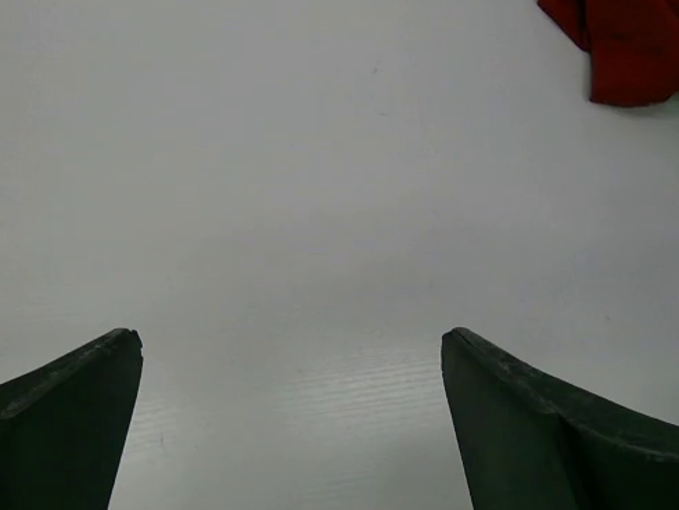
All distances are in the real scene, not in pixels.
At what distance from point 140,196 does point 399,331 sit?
228mm

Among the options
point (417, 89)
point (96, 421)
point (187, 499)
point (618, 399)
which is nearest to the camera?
point (96, 421)

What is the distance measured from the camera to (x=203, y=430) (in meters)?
0.362

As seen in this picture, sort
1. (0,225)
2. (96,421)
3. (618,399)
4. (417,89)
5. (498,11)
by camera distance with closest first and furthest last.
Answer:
(96,421), (0,225), (618,399), (417,89), (498,11)

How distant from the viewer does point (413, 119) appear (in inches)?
20.11

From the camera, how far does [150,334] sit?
379mm

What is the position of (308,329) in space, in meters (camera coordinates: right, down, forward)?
(-0.024, 0.056, 0.409)

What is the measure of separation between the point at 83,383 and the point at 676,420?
0.493m

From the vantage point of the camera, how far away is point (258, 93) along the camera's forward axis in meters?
0.482

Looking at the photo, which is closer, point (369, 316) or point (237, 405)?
point (237, 405)

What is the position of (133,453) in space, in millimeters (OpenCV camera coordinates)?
(-136, 132, 346)

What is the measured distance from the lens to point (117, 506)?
0.331 meters

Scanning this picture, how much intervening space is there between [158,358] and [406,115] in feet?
1.012

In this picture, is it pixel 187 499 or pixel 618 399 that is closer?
pixel 187 499

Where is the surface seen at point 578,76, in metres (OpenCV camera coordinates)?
(0.250, -0.186, 0.587)

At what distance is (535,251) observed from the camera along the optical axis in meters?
0.487

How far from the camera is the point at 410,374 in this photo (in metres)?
0.414

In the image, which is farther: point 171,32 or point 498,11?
point 498,11

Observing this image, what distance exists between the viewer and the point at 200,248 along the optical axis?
413mm

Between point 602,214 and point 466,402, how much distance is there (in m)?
0.453

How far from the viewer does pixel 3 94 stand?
16.66 inches

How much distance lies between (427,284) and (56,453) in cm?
37.1

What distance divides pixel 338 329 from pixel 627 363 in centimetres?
25.2
